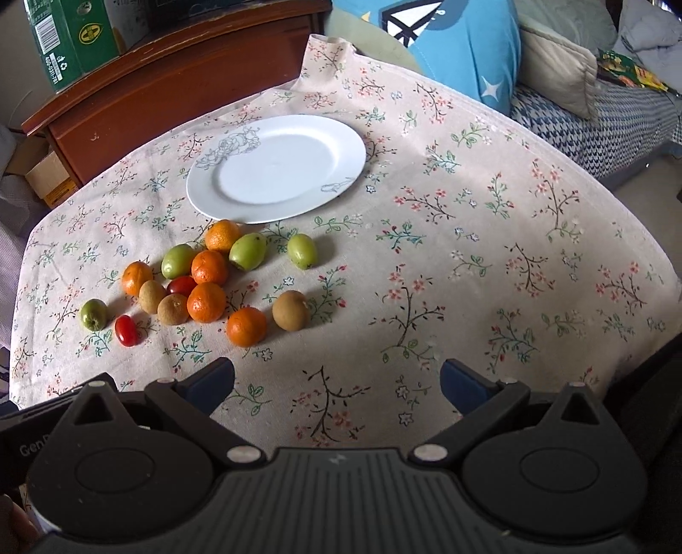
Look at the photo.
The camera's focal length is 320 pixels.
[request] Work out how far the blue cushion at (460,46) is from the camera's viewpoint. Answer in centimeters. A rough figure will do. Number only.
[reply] 22
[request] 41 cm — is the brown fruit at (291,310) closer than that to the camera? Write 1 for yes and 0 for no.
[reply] 1
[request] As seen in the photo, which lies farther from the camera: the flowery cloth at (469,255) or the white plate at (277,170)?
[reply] white plate
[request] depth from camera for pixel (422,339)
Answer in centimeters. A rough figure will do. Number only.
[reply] 22
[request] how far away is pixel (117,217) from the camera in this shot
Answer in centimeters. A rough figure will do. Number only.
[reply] 32
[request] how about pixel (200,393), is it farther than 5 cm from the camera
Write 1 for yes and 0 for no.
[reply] 1
